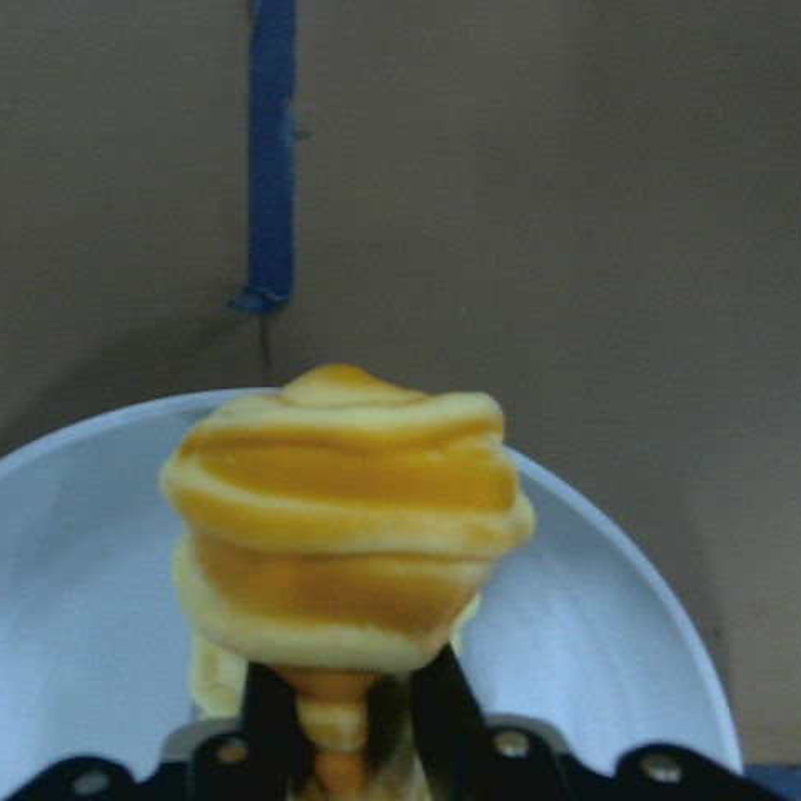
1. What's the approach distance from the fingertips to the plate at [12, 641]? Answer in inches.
Approximately 0.8 in
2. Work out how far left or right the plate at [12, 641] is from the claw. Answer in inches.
Left by 3.0 in
